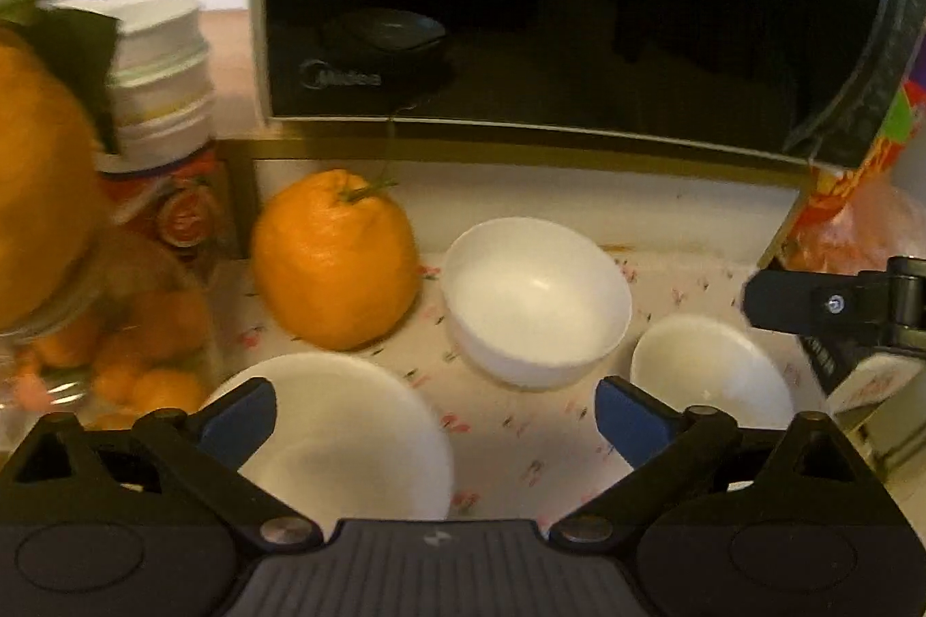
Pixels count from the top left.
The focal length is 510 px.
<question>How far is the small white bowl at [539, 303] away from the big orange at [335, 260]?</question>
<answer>14.4 cm</answer>
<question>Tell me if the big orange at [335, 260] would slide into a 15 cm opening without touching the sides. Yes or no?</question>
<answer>Yes</answer>
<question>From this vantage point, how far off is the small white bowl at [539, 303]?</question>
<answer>32.5 cm</answer>
